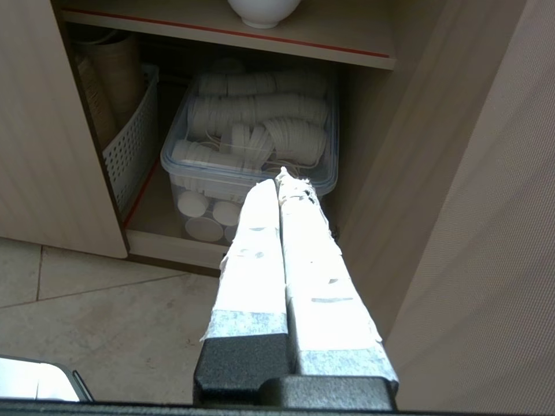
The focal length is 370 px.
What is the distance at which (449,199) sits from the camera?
0.347 m

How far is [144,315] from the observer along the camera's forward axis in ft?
2.494

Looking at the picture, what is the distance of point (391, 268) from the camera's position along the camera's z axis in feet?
1.516

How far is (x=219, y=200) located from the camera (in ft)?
2.319

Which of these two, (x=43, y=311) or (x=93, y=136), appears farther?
(x=43, y=311)

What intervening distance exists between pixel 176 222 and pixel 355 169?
0.401 meters

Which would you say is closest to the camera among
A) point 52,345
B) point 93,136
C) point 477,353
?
point 477,353

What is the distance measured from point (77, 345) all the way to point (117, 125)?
0.452m

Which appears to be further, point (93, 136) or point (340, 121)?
point (340, 121)

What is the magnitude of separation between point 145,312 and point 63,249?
0.861ft

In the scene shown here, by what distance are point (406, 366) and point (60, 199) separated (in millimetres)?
611

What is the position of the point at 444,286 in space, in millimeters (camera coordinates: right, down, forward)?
(148, 70, 342)

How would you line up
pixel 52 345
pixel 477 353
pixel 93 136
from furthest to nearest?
pixel 52 345 → pixel 93 136 → pixel 477 353

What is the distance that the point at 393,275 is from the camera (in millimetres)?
450

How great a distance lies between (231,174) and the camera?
24.79 inches

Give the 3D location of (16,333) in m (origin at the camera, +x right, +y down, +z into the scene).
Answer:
(-0.521, 0.251, 0.694)

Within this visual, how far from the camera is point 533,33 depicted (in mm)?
265

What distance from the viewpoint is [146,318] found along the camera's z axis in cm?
75.7

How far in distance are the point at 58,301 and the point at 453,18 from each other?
0.831m

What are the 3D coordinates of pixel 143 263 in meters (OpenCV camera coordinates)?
(-0.312, 0.130, 0.842)

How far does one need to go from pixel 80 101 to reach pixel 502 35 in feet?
1.545

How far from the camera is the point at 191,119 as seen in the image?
73.0 centimetres

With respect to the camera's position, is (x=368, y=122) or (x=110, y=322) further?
(x=110, y=322)
